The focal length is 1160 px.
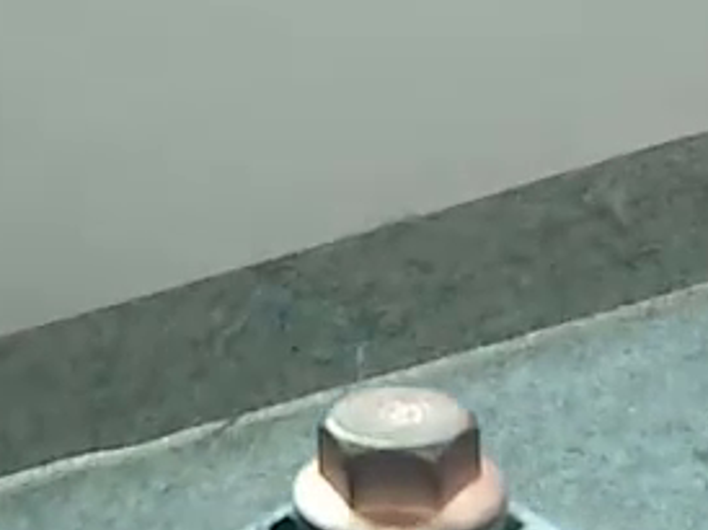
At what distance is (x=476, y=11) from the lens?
471 mm

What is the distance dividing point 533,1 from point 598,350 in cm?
14.6

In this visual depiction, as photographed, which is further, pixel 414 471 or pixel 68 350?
pixel 68 350

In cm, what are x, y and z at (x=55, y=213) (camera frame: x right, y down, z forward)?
(-12.5, -2.1, 50.1)

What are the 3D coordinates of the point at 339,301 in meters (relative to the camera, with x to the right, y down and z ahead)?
(-0.006, 0.015, 0.488)

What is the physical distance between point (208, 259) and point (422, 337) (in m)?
0.116

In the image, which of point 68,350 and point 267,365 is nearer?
point 267,365

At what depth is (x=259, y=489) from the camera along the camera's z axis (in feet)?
1.363

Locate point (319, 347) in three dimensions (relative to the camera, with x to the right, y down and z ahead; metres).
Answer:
(-0.014, 0.033, 0.467)

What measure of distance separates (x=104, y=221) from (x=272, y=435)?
0.132 m

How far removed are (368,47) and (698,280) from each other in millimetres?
160

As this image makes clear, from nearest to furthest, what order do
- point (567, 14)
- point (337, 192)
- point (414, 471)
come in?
point (414, 471) → point (567, 14) → point (337, 192)

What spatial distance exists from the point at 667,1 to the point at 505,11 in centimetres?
6.8

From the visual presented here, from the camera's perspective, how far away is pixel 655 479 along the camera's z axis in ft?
1.217

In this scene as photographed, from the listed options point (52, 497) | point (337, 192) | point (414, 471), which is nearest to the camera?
point (414, 471)

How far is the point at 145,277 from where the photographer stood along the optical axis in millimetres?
523

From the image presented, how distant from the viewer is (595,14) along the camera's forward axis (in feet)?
1.564

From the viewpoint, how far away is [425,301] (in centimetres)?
47.3

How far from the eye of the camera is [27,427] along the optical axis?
1.559 feet

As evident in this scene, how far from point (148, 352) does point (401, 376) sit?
11.7cm

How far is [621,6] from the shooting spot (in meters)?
0.476

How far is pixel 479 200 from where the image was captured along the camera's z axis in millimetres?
517

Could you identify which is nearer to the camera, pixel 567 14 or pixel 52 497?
pixel 52 497
